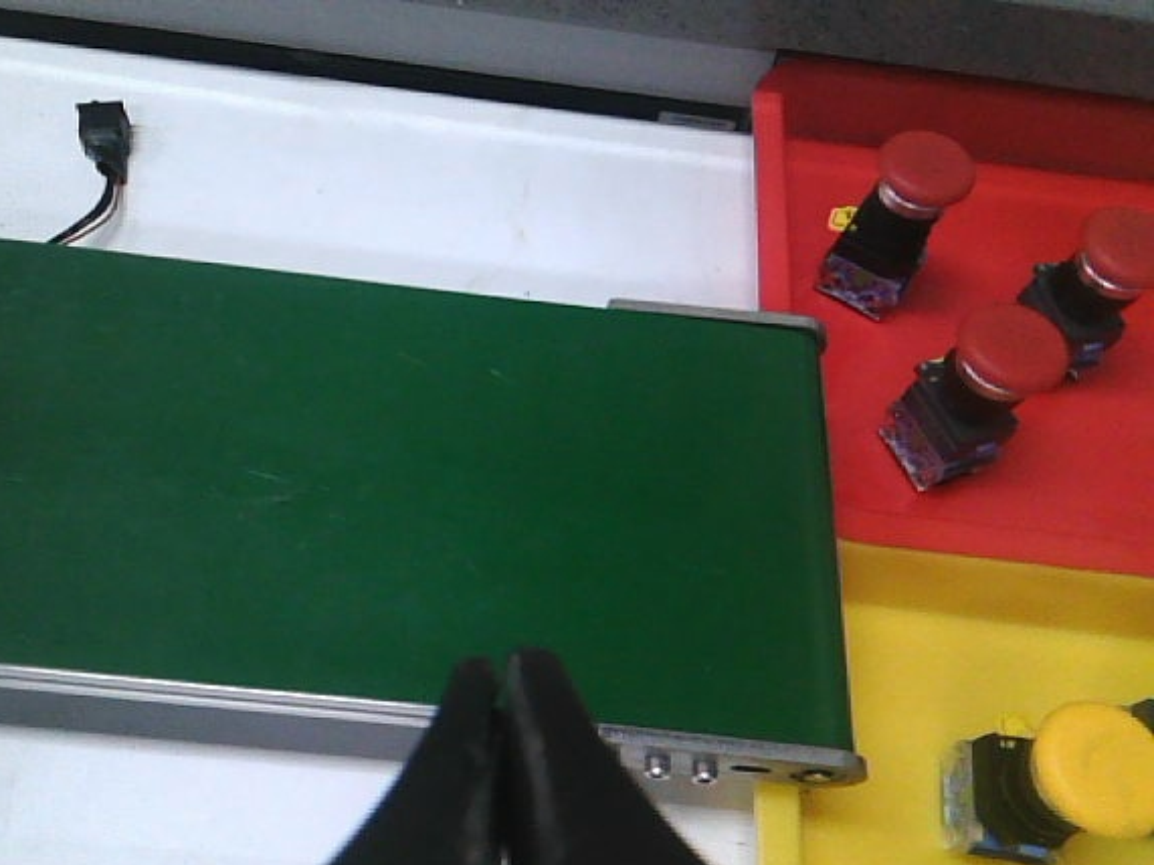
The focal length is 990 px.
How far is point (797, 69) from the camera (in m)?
0.46
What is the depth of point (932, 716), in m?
0.36
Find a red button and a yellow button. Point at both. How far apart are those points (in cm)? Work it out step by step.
Red button: at (926, 166), depth ≈ 38.4 cm
Yellow button: at (1094, 752), depth ≈ 28.2 cm
Difference in the image plane ≈ 19.5 cm
Depth difference = 38.4 − 28.2 = 10.2 cm
Total distance = √(difference in the image plane² + depth difference²) = √(19.5² + 10.2²) = 22.0 cm
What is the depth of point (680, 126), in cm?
50.1
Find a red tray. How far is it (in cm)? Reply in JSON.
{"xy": [1066, 500], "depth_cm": 40.4}
